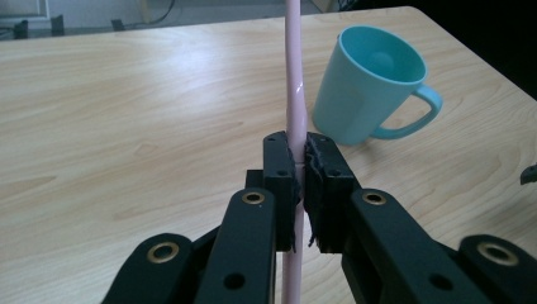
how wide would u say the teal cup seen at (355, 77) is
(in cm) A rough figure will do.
Roughly 11 cm
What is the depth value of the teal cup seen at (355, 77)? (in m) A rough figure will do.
Roughly 0.24 m
